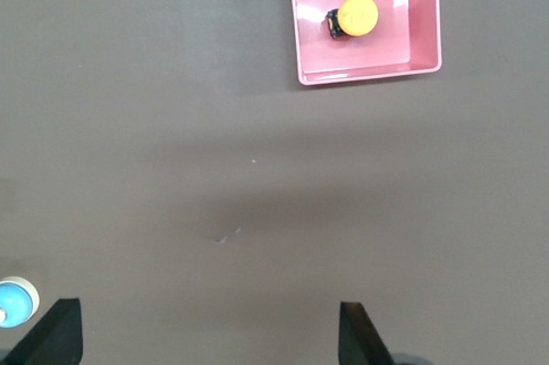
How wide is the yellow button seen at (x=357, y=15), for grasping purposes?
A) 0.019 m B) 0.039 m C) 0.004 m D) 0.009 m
B) 0.039 m
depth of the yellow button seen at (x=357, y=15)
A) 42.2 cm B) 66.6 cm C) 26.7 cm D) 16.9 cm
A) 42.2 cm
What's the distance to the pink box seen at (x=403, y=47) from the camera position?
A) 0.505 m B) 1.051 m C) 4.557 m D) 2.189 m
A) 0.505 m
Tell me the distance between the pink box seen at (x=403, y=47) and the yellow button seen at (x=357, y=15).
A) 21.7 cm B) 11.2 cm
B) 11.2 cm
